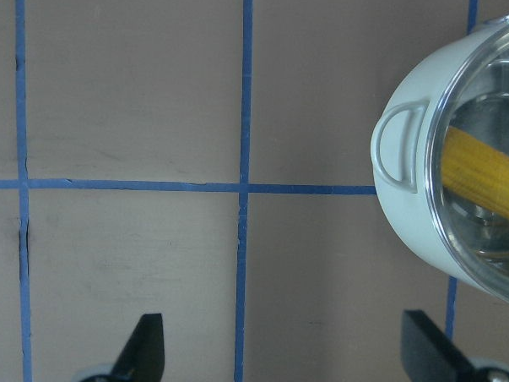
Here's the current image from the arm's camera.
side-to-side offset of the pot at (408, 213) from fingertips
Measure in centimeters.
right: 12.4
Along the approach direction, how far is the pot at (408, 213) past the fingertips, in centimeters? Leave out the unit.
17.6
